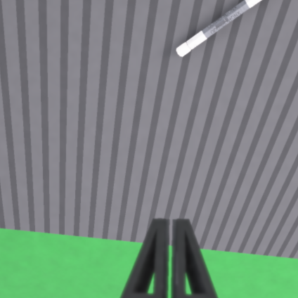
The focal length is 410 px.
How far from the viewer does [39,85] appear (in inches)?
13.94

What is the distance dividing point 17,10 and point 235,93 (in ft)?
0.62

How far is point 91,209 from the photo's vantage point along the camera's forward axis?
44.6 cm

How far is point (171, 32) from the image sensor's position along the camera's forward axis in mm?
320

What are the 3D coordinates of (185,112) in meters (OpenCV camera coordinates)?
(0.033, -0.033, 0.365)

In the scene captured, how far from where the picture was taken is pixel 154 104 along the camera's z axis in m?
0.36

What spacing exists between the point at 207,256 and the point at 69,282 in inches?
23.58

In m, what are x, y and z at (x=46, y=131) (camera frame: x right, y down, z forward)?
(-0.095, -0.016, 0.384)

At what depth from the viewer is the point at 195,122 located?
1.219ft

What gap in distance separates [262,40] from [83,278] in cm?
156.9

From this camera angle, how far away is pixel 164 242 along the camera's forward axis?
0.12 m

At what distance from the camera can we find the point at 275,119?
0.37 metres

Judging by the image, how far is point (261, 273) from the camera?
1663mm
